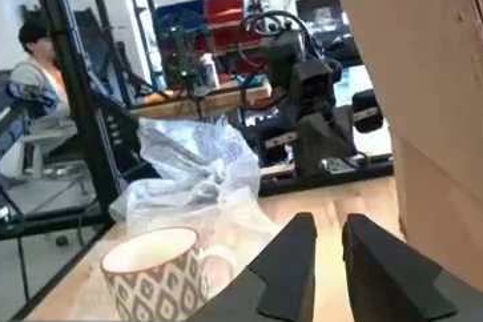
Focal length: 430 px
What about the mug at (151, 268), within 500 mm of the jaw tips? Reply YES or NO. YES
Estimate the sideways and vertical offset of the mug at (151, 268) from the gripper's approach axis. 120 mm left / 125 mm down
